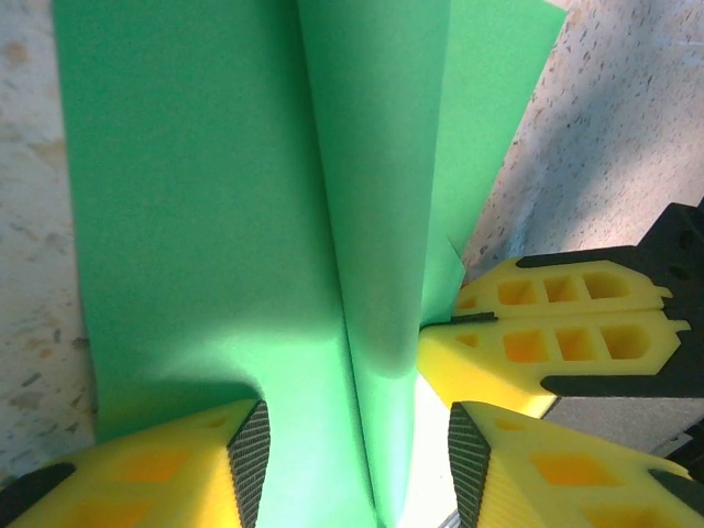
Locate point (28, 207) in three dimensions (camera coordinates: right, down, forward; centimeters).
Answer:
(-3.7, -0.6, 4.8)

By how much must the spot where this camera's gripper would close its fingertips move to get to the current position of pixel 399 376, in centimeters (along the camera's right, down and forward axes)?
(1.0, -0.7, 1.0)

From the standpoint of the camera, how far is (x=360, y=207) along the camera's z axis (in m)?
0.073

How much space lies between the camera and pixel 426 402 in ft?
0.535

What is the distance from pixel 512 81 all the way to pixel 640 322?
69 mm

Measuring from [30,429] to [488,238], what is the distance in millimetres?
121

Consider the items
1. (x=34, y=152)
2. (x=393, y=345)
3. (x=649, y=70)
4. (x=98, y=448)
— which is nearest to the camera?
(x=34, y=152)

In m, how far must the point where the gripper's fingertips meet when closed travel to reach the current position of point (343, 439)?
0.034

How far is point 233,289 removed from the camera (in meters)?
0.073

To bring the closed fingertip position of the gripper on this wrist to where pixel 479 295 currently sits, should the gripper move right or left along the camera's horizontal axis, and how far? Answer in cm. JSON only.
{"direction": "right", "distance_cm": 3.6}

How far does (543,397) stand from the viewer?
98mm

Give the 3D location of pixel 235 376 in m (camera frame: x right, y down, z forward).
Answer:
(-0.022, 0.022, 0.083)

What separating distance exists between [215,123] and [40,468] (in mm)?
58

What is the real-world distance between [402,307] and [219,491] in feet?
0.153

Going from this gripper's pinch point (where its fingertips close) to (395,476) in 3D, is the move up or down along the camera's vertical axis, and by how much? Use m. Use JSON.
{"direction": "down", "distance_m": 0.034}

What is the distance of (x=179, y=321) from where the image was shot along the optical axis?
69 mm

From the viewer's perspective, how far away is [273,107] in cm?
6.4

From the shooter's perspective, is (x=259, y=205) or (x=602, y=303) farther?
(x=602, y=303)

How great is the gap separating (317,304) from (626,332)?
81mm

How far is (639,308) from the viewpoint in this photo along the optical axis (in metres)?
0.111

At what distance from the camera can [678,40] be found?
174 millimetres

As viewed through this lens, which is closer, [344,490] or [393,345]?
[393,345]

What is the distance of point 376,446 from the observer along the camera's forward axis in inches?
4.86

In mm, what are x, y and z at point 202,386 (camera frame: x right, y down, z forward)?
(-27, 23, 78)

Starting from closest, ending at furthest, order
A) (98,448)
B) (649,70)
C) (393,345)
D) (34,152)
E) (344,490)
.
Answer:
(34,152)
(98,448)
(393,345)
(344,490)
(649,70)

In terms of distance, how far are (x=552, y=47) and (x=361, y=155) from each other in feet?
0.247
